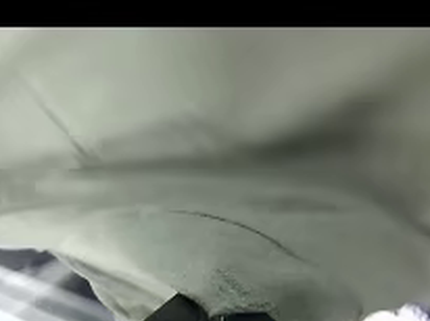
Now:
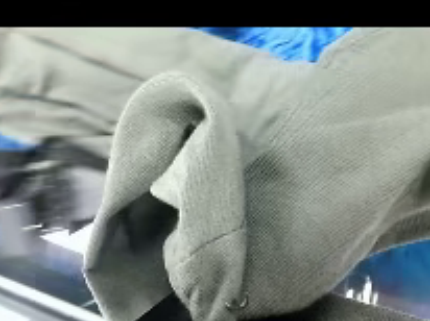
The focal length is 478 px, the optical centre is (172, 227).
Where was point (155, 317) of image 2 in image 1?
on the gripper
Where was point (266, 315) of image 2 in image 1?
on the gripper
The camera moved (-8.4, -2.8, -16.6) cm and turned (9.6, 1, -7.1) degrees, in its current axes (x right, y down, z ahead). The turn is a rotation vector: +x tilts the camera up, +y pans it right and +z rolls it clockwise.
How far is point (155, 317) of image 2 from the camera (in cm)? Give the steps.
Same point in image 1: it moves with the camera, so can't triangulate
Depth ≈ 13.5 cm
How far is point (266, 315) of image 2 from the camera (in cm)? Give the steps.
Same point in image 1: it moves with the camera, so can't triangulate
Depth ≈ 13.6 cm
